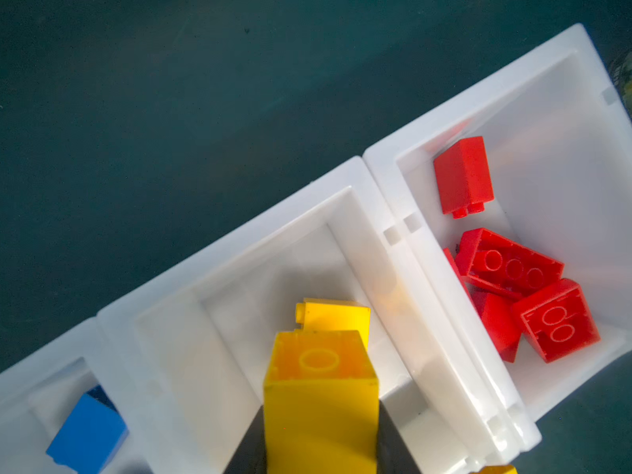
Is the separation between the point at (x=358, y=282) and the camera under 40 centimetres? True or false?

true

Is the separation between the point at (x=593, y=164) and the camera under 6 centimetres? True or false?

false

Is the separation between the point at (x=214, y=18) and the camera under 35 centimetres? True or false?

true

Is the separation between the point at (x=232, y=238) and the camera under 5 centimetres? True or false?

false

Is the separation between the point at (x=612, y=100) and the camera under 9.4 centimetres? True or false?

false

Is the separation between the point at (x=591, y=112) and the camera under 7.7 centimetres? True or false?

false

